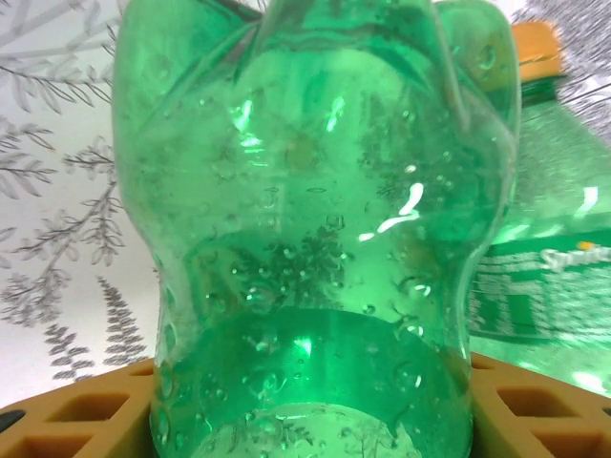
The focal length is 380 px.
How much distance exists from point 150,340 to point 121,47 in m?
0.095

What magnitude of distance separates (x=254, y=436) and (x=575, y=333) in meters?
0.086

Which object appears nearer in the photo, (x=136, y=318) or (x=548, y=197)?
(x=548, y=197)

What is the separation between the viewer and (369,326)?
0.061 metres

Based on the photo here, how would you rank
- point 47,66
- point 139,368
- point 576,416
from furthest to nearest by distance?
1. point 47,66
2. point 139,368
3. point 576,416

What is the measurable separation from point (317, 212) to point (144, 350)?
97mm

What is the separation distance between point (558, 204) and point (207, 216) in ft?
0.299

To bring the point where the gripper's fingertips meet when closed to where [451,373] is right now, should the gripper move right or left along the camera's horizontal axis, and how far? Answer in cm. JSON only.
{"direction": "right", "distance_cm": 2.4}

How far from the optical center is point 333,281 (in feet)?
0.208

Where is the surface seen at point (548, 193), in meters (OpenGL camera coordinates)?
(0.067, 0.010, -0.101)

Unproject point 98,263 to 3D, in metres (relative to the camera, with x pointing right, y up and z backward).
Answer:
(-0.066, -0.011, -0.122)

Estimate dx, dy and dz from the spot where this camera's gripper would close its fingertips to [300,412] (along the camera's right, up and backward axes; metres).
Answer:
(-0.002, 0.007, 0.036)

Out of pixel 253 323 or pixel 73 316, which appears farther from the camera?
pixel 73 316

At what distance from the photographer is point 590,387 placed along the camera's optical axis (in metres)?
0.097

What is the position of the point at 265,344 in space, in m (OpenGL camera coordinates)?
(-0.006, -0.019, -0.061)

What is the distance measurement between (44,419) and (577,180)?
132mm

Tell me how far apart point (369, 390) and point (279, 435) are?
0.050 ft

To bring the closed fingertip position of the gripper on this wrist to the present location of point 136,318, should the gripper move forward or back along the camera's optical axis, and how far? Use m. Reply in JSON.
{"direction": "forward", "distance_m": 0.034}

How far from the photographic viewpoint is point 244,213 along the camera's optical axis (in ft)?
0.222

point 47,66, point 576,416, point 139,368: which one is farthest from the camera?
point 47,66

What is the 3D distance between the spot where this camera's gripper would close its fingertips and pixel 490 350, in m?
0.056

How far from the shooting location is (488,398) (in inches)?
2.61

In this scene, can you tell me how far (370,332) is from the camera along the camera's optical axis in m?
0.061

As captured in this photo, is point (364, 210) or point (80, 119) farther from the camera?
point (80, 119)

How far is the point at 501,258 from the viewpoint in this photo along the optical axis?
102mm

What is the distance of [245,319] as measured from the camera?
0.063m

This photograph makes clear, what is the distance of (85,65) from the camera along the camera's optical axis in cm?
11.2
